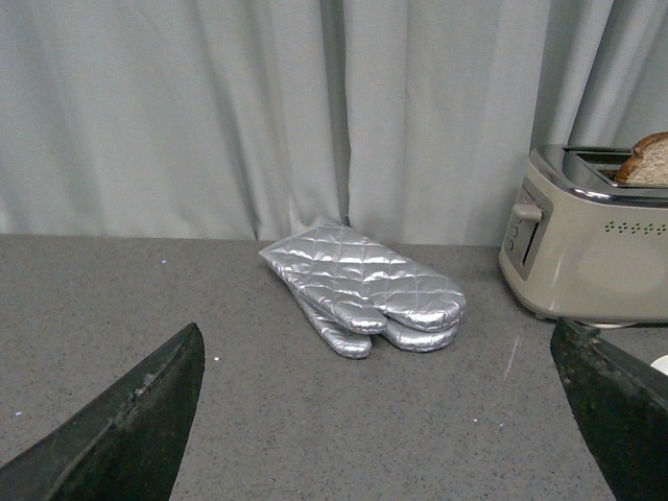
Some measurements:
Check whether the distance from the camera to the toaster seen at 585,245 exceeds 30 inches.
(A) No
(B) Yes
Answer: A
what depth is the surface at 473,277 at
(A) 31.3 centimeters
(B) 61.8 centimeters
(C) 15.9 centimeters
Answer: B
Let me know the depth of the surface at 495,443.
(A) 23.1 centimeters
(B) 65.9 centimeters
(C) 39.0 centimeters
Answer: C
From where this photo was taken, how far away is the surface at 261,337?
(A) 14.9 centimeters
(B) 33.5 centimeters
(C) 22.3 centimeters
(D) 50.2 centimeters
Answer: D
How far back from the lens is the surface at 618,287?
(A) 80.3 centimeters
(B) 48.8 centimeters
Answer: B
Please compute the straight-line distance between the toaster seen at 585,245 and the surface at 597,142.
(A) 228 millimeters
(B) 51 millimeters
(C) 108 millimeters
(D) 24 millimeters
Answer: A
